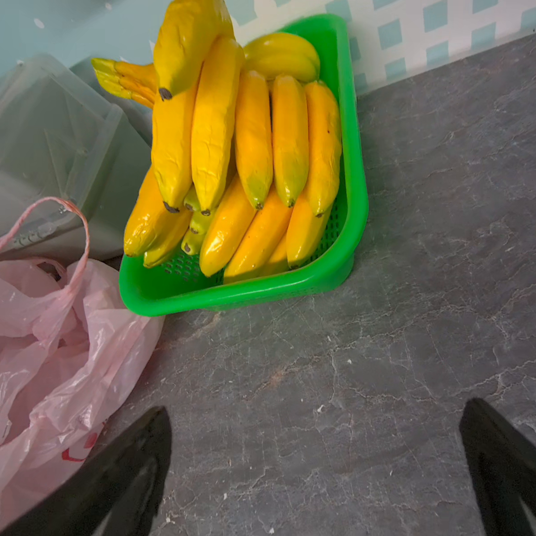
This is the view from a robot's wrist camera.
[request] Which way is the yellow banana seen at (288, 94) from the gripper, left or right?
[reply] left
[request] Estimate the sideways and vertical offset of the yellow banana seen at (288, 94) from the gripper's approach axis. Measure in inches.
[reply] left 1.1 inches / up 3.6 inches
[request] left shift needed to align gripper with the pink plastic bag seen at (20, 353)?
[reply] yes
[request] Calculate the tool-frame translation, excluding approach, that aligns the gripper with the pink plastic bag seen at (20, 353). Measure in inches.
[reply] left 12.6 inches / down 5.6 inches
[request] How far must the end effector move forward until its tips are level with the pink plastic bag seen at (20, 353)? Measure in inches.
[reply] 7.2 inches
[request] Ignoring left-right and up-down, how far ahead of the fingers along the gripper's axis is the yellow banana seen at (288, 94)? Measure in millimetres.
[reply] 273 millimetres
